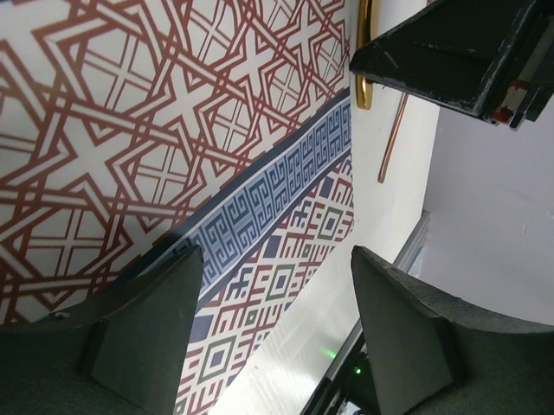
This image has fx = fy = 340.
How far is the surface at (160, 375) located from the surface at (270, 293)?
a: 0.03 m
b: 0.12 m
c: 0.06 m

b

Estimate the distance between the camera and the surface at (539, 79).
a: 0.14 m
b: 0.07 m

a

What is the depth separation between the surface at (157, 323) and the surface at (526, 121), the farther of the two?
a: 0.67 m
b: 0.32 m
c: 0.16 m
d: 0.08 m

b

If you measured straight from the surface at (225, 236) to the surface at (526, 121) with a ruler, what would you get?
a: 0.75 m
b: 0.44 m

b

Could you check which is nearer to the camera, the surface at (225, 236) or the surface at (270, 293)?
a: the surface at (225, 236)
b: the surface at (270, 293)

a

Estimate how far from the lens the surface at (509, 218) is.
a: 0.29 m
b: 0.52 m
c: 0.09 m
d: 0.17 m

b

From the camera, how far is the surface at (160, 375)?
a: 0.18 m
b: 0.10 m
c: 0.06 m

b

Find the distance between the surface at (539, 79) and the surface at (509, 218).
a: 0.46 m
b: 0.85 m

a

